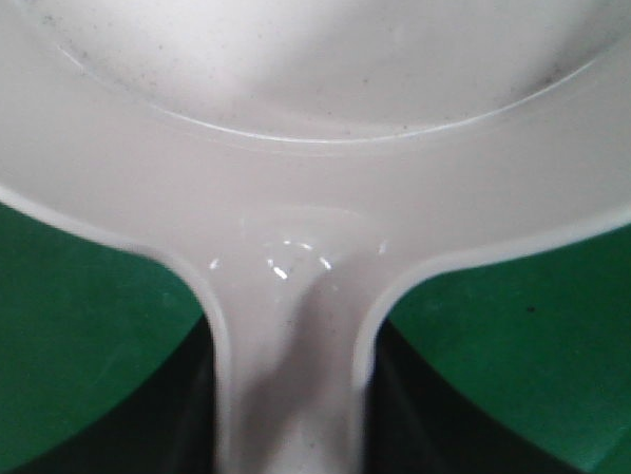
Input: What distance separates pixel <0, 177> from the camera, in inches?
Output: About 4.0 in.
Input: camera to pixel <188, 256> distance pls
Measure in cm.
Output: Roughly 10.4 cm from the viewpoint.
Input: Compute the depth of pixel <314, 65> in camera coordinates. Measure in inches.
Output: Close to 6.0 in.
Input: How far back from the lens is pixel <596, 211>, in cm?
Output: 11.5 cm from the camera.
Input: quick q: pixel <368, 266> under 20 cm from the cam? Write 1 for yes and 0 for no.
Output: 1
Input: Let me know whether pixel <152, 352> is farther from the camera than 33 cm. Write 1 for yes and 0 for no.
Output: 0
